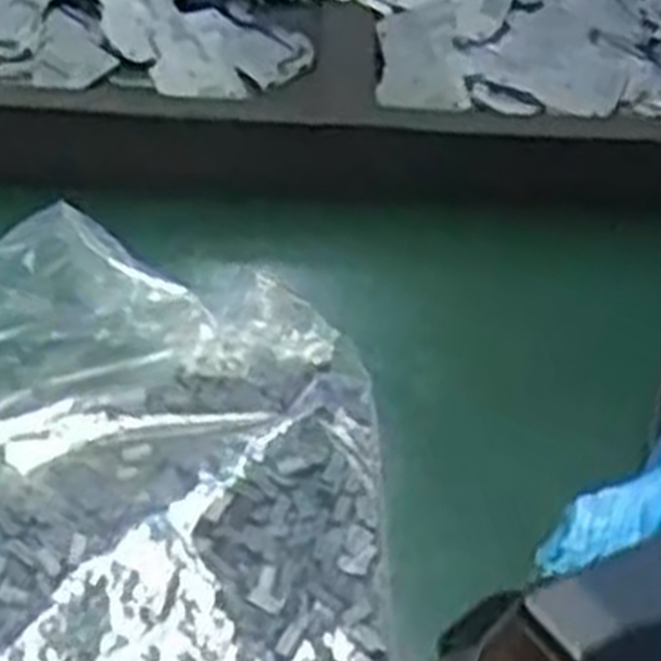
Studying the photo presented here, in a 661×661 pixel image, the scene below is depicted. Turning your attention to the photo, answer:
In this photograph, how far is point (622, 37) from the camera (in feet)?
1.66

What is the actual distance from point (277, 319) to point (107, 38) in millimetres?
163

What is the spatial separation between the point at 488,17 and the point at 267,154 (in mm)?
107

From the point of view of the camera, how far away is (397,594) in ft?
1.23

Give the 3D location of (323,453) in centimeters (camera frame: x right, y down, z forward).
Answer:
(-0.2, 3.8, 39.3)

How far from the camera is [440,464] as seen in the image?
1.346 feet

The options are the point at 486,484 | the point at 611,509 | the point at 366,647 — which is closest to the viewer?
the point at 611,509

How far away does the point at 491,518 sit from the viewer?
0.40 meters

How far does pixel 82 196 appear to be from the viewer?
0.48 meters

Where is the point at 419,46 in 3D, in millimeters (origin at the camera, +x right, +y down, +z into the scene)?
(34, -108, 491)

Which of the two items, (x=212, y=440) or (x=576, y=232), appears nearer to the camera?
(x=212, y=440)

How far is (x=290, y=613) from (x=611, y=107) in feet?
0.76

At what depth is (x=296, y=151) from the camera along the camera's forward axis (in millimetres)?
472

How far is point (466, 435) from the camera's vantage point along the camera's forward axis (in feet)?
1.38

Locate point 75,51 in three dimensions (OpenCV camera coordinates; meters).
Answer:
(-0.100, -0.109, 0.512)

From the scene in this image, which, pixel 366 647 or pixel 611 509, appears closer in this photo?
pixel 611 509

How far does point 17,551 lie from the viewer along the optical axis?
1.198ft

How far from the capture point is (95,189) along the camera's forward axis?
0.47 metres

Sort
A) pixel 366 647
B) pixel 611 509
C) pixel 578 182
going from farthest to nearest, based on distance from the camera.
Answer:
1. pixel 578 182
2. pixel 366 647
3. pixel 611 509

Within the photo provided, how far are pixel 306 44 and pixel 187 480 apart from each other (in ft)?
0.71

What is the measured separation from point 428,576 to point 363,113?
0.576 ft

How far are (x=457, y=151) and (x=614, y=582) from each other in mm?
264
